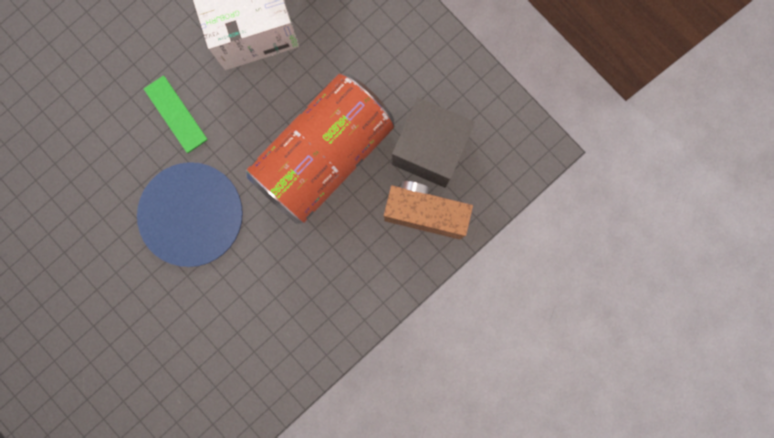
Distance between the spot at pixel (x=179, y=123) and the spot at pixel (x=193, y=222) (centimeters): 9.1
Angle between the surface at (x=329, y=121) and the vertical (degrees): 84
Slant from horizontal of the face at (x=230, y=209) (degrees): 0
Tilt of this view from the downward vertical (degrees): 6
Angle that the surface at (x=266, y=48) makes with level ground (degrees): 90
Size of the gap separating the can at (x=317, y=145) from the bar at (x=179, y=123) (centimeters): 6.0
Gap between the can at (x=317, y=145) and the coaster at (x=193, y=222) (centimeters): 2.2
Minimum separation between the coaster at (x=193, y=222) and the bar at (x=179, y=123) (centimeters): 0.9
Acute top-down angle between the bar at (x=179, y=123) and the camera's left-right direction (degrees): 55
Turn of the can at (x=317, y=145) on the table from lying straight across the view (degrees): 47
